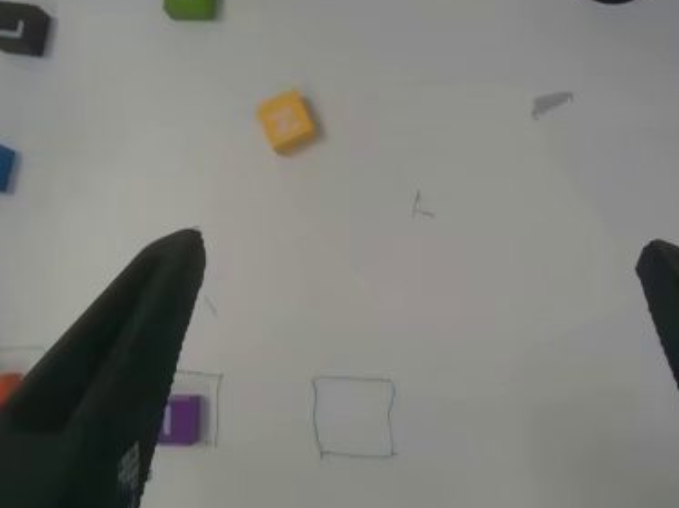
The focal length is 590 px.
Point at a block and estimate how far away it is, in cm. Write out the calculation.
Pixel: (20, 26)
Edge pixels: (15, 54), (24, 3)
Span in pixels = √((24 - 15)² + (54 - 3)²) = 52 px
Real span ≈ 3.3 cm
Depth = focal length · real span / span in pixels = 590 · 3.3 / 52 = 37.4 cm
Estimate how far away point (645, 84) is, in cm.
37.3
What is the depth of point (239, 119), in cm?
38.9
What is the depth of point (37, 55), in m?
0.40
